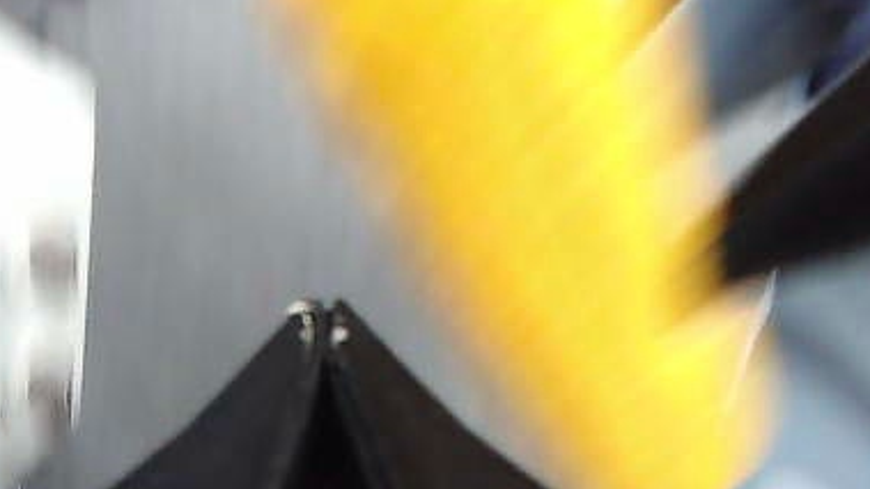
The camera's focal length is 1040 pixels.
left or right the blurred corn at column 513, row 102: right
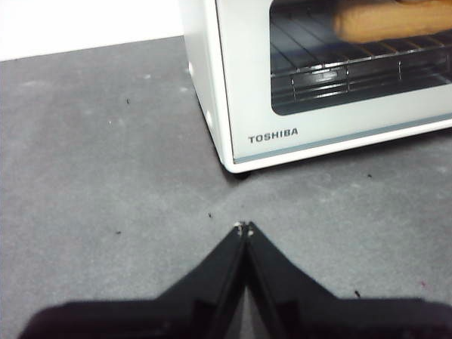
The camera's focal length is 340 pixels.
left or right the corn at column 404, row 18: right
